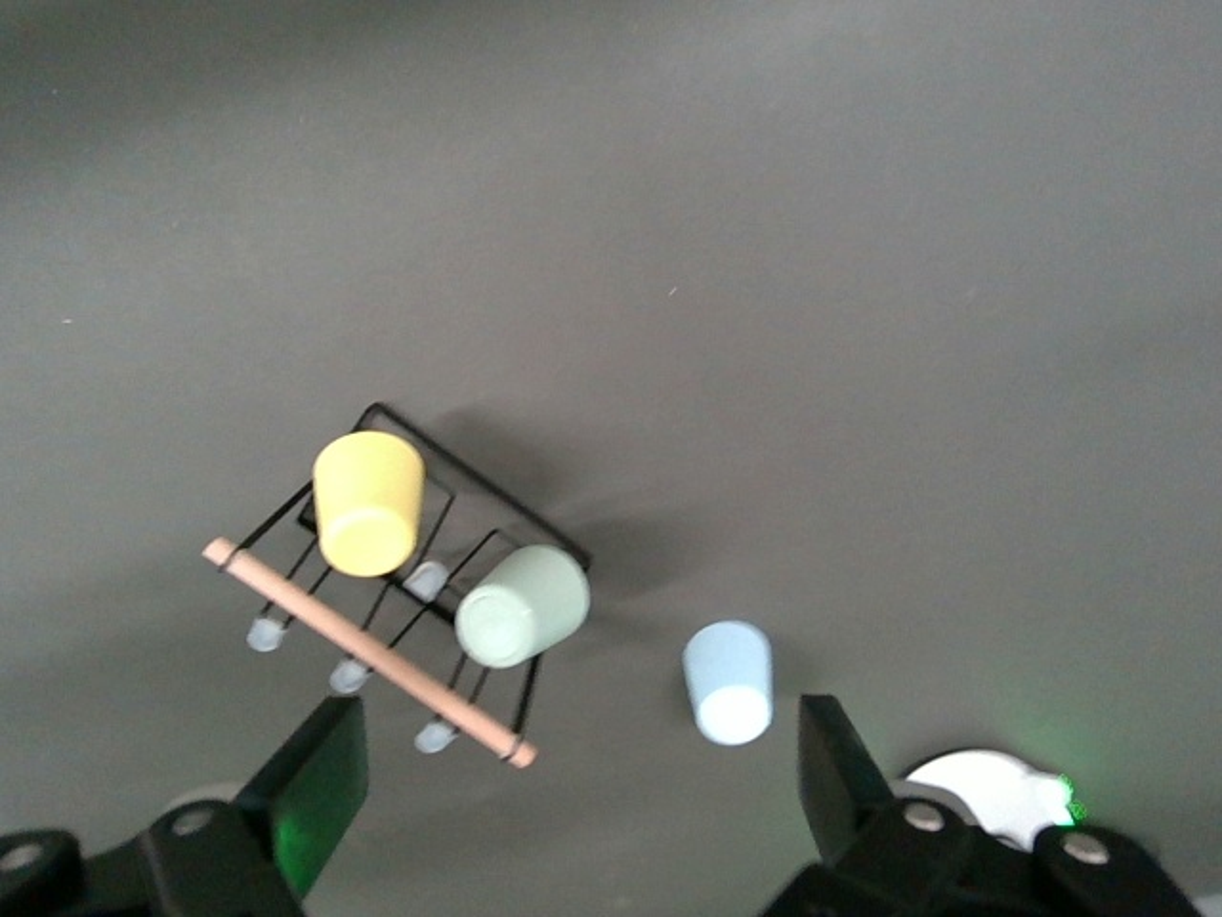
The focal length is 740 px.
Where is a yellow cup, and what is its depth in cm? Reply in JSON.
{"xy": [371, 472], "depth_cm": 48.5}
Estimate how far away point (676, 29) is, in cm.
50.0
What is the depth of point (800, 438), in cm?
60.0
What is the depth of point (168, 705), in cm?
72.4
